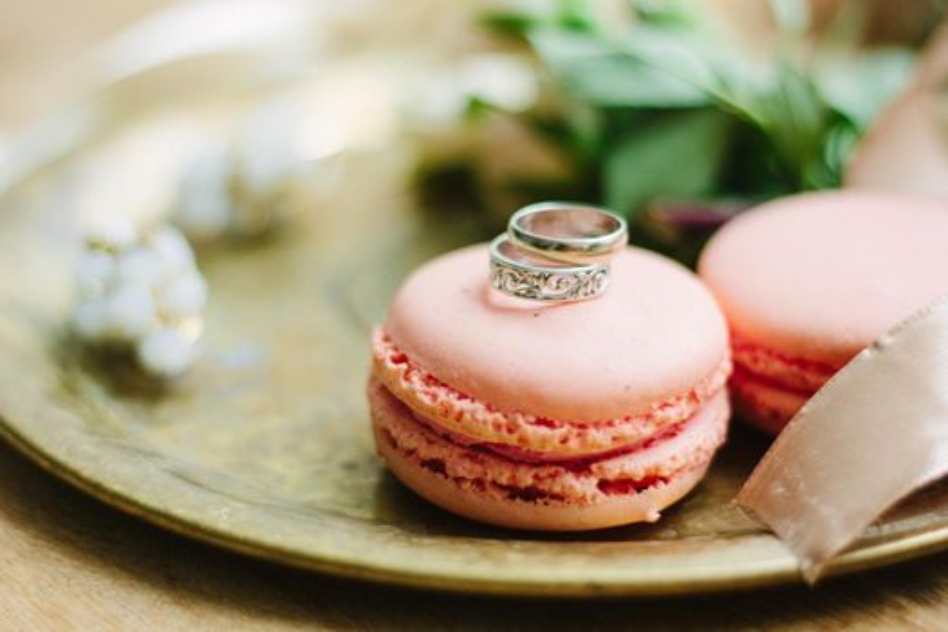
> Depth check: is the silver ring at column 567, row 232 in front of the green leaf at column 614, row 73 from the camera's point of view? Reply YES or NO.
YES.
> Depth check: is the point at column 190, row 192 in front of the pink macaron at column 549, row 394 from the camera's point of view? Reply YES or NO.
NO.
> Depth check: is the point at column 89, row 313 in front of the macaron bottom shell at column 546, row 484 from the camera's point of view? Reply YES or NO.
NO.
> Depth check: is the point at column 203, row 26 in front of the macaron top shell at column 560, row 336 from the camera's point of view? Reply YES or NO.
NO.
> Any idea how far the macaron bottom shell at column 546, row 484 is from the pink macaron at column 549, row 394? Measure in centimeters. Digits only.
1.4
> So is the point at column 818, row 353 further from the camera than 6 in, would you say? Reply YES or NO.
YES.
